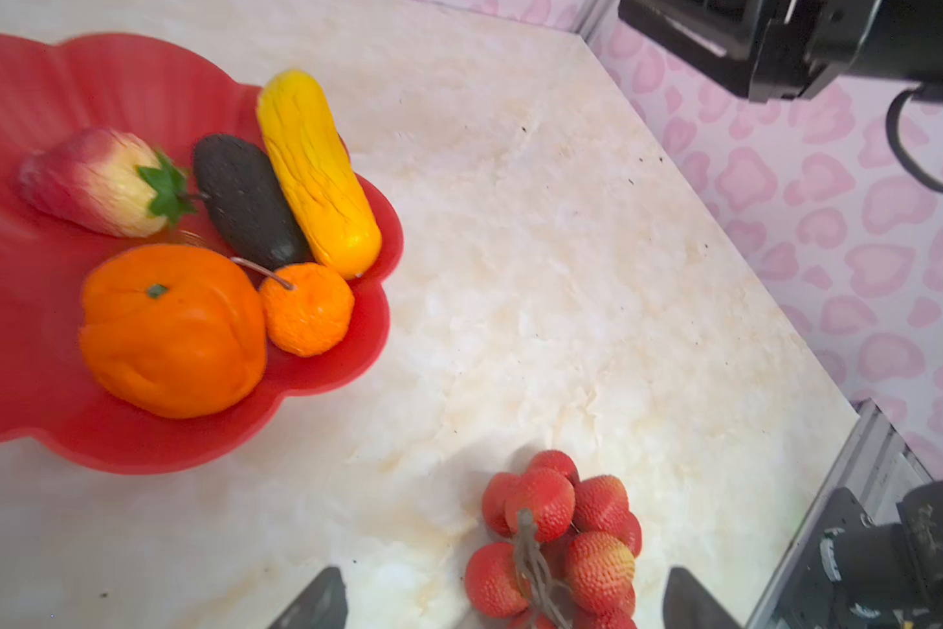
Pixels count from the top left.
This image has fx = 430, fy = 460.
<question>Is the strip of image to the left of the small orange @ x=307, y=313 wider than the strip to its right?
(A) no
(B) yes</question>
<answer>(A)</answer>
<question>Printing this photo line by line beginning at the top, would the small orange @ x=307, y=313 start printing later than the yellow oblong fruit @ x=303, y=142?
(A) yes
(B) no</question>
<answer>(A)</answer>
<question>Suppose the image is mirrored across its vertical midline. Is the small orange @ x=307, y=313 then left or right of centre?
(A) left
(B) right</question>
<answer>(B)</answer>
